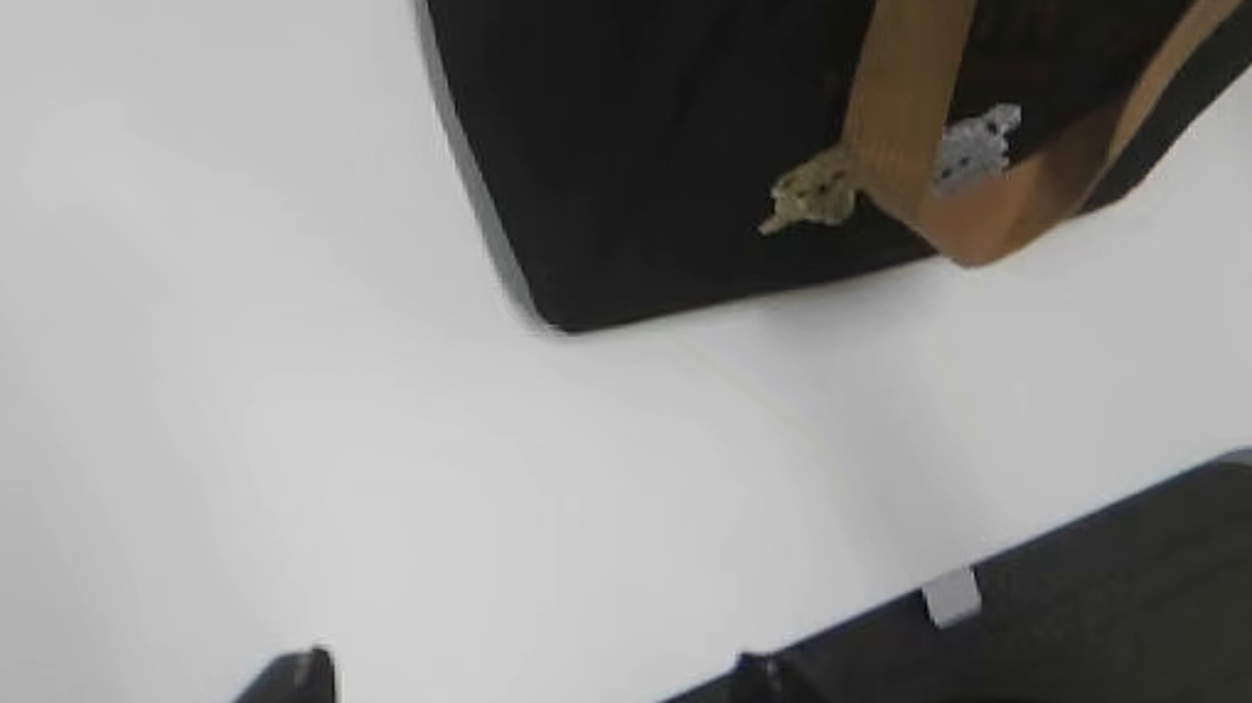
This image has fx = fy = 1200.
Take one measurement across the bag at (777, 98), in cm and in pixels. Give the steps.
Physical span ≈ 23.4 cm
Edge pixels: (453, 98), (1216, 98)
Span in the image = 1216 - 453 = 763 px
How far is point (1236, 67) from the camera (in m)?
0.358
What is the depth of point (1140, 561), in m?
0.414
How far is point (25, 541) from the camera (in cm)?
34.7
